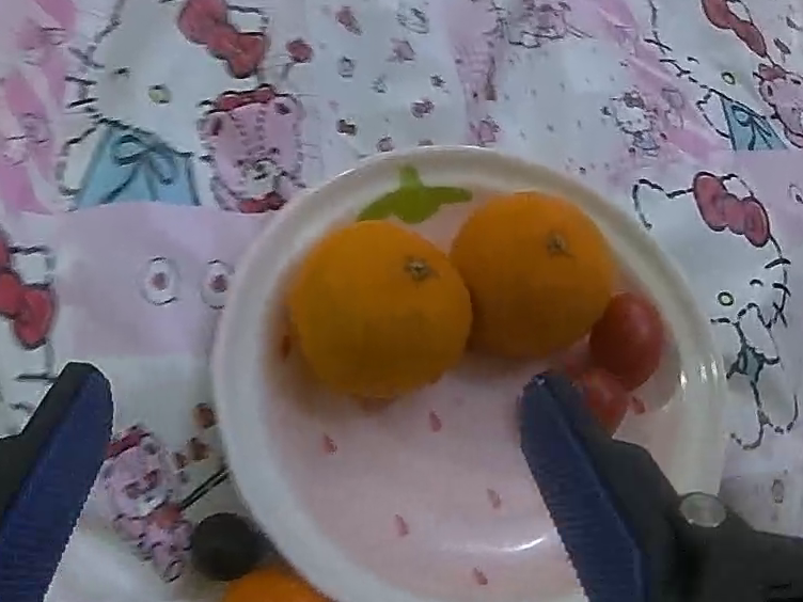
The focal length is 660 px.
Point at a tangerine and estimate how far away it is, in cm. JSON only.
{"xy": [377, 307], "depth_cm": 20.2}
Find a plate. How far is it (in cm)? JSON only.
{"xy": [407, 509], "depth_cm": 21.0}
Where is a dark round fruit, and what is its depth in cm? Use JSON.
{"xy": [223, 543], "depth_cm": 18.6}
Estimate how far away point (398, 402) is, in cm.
23.4
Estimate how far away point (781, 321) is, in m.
0.251
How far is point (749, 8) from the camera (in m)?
0.357
